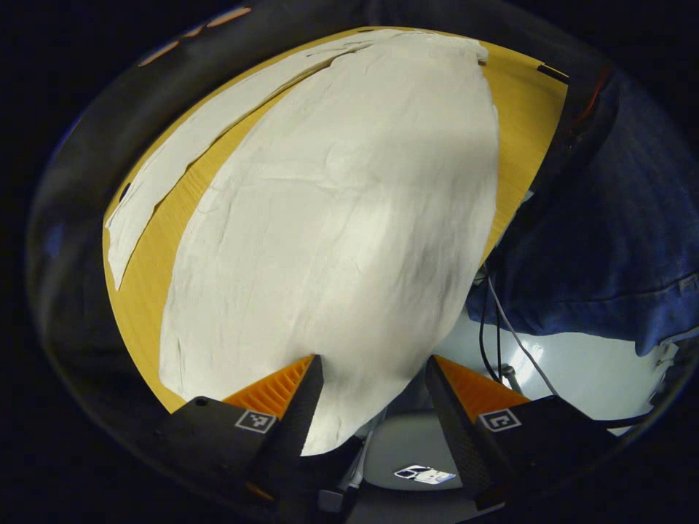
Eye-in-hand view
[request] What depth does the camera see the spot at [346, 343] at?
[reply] Close to 13.6 cm.
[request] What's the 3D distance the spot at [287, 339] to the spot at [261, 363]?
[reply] Roughly 3.2 cm in a straight line.
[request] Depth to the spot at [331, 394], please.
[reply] About 13.5 cm from the camera.
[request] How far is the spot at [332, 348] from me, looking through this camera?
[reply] Depth: 13.6 cm.
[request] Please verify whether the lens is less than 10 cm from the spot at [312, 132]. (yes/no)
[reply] No
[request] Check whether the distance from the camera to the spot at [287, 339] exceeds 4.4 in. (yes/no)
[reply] Yes
